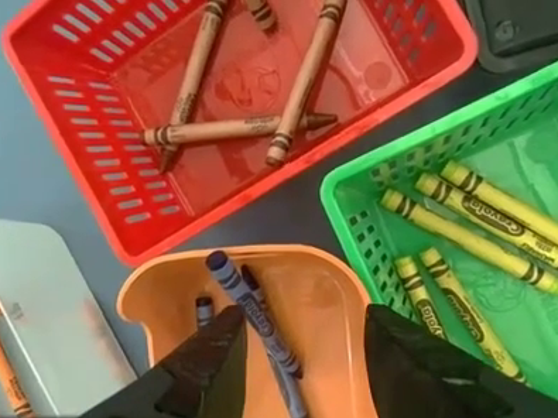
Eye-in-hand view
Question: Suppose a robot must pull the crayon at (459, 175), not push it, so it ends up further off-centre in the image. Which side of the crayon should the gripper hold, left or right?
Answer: Right

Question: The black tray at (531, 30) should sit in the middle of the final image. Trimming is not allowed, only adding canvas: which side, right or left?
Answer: Right

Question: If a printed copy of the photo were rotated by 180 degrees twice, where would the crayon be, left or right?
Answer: Right

